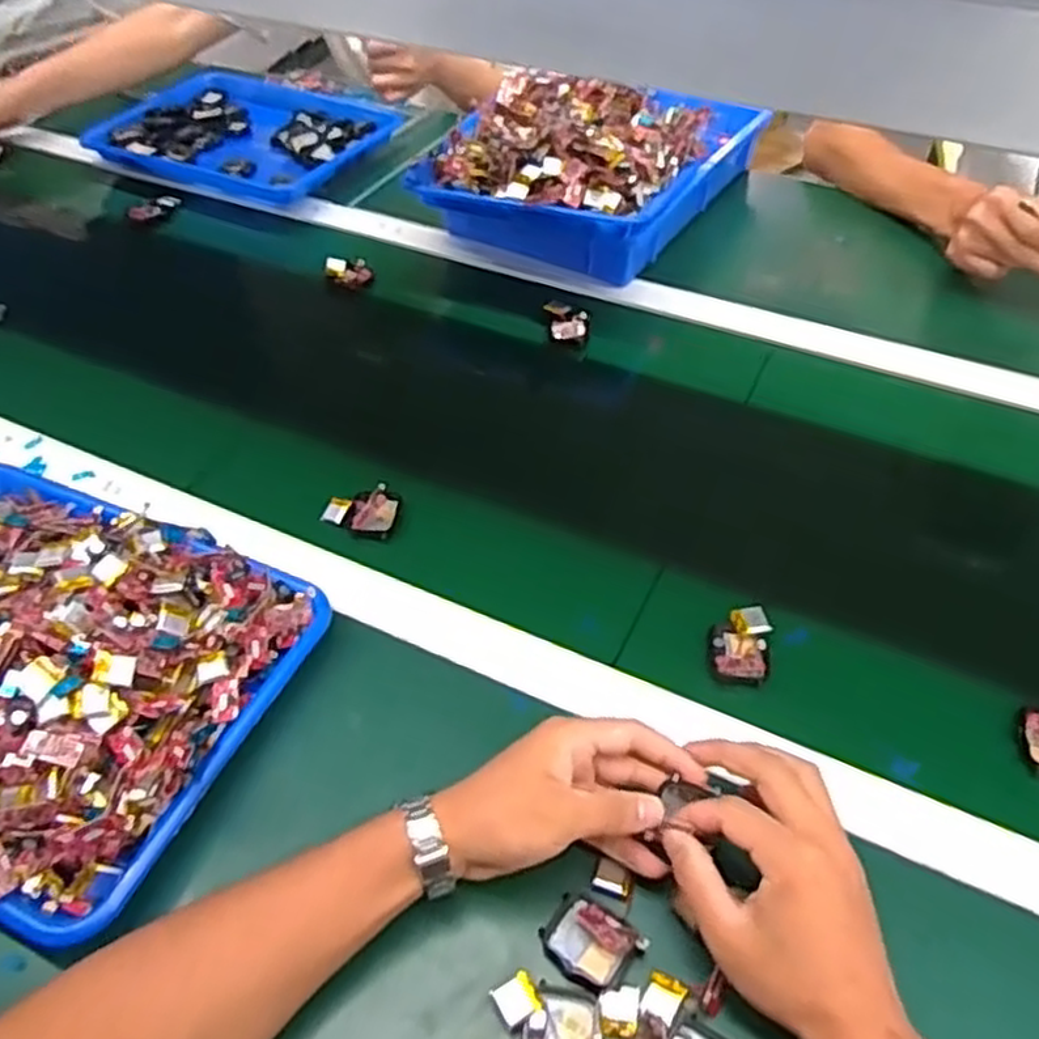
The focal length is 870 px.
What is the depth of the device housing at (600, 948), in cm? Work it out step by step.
Endpoints: (552, 915), (626, 968)
Physical size ≈ 4.7 cm
Size in pixels = √((626 − 552)² + (968 − 915)²) = 91 px
Depth = focal length × physical size ÷ size in pixels = 870 × 4.7 ÷ 91 = 44.9 cm
